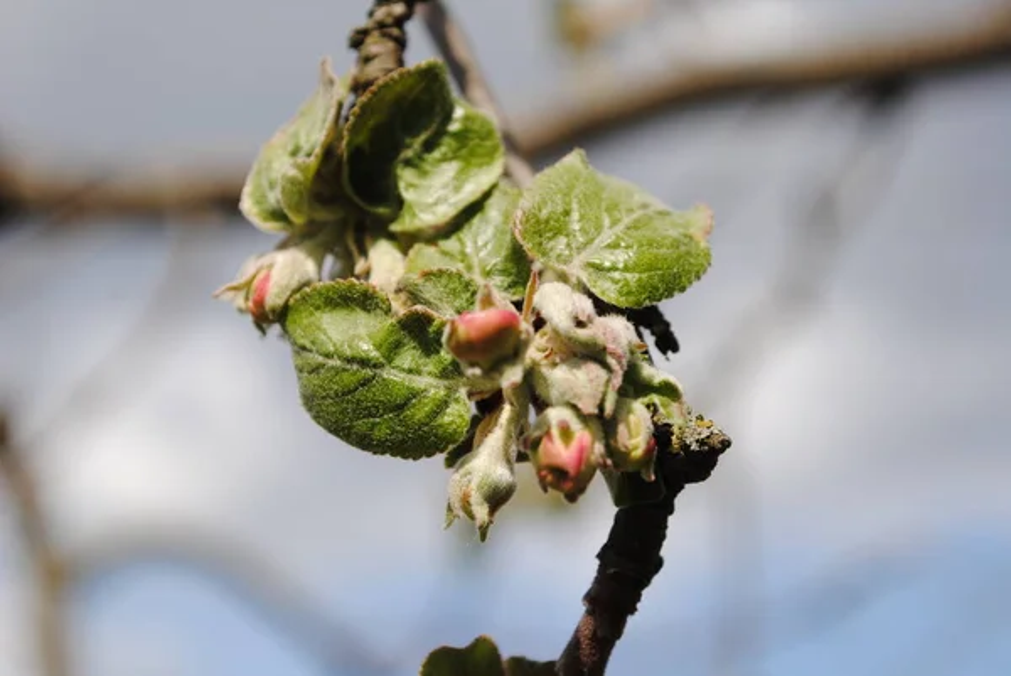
Is the small green leaflet seen at (x=612, y=235) small enough across to fit a 3 centimetres opening? (yes/no) Answer: Yes
Teleop here, how wide is the pink flower bud seen at (x=273, y=280) so I can set the jaws in cm? Answer: 0.8 centimetres
More than 6 centimetres wide: is that true of the cluster of buds seen at (x=563, y=397)? (yes/no) Answer: No
What is the distance between the reddish bud tip seen at (x=484, y=336) and the cluster of buds seen at (x=563, y=397), measured point to point in cm? Answer: 1.2 centimetres
